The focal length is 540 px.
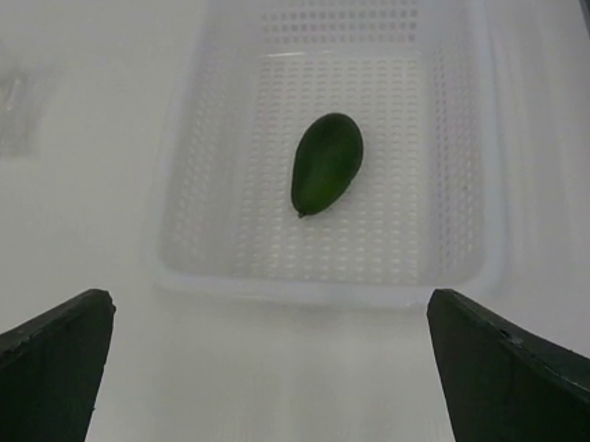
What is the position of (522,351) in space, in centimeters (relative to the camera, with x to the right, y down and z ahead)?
(4.1, 2.4, 9.8)

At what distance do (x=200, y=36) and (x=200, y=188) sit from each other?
0.144m

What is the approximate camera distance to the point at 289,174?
534 mm

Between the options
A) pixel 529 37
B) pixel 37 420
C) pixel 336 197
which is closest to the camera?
pixel 37 420

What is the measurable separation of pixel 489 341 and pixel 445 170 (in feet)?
1.277

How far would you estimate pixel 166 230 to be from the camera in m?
0.418

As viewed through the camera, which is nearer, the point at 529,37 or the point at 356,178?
the point at 356,178

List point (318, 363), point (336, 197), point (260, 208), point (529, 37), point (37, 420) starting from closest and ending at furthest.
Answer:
point (37, 420), point (318, 363), point (336, 197), point (260, 208), point (529, 37)

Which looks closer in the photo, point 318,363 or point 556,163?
point 318,363

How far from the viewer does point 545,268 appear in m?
0.467

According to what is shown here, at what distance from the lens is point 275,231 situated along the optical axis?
508 millimetres

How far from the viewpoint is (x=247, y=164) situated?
54.3cm

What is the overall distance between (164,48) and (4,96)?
199mm

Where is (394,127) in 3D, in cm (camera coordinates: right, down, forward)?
(10.0, -9.4, 54.3)

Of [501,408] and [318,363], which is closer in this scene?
[501,408]

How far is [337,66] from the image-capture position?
585mm

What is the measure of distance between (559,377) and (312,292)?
28.8cm

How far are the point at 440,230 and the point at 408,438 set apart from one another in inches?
6.79

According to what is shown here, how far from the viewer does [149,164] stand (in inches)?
22.03

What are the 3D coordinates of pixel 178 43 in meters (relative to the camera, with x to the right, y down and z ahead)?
(-0.138, -0.210, 0.631)

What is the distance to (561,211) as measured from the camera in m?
0.488

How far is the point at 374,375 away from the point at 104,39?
1.652 ft

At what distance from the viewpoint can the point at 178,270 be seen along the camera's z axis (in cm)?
40.4
